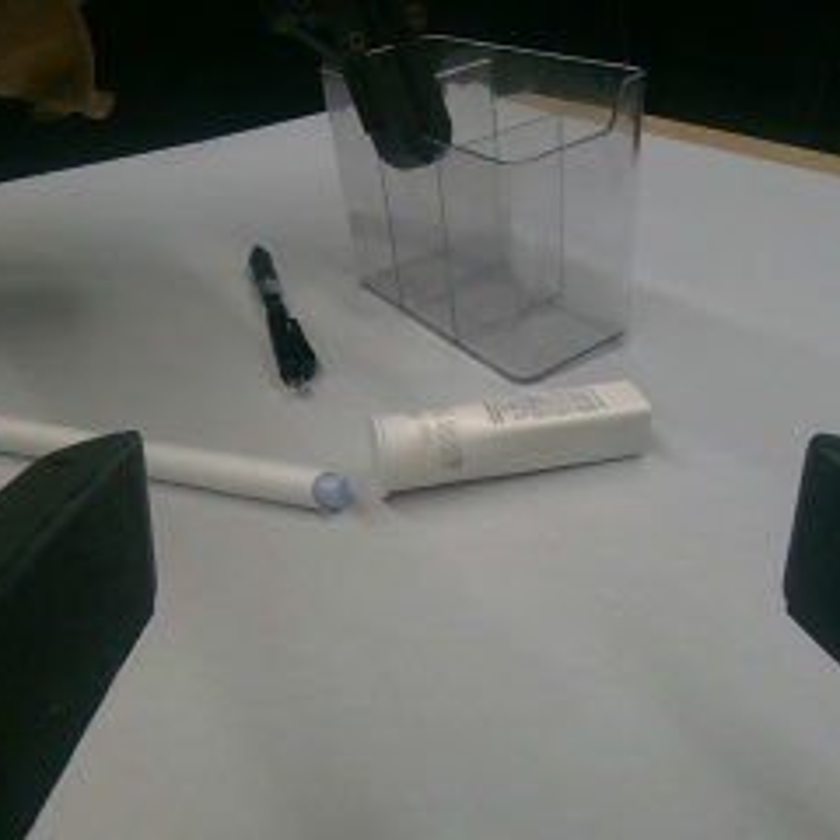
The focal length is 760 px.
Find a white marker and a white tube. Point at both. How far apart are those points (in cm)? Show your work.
White marker: pixel (211, 470), depth ≈ 24.7 cm
White tube: pixel (547, 428), depth ≈ 23.7 cm
Difference across the image ≈ 10.8 cm
Depth difference = 24.7 - 23.7 = 1.0 cm
Straight-line distance = sqrt(difference across the image^2 + depth difference^2) = sqrt(10.8^2 + 1.0^2) = 10.8 cm
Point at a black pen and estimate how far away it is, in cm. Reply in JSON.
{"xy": [288, 341], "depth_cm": 31.5}
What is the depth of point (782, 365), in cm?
29.2
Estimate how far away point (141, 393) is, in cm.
30.6
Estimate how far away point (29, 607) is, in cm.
6.5
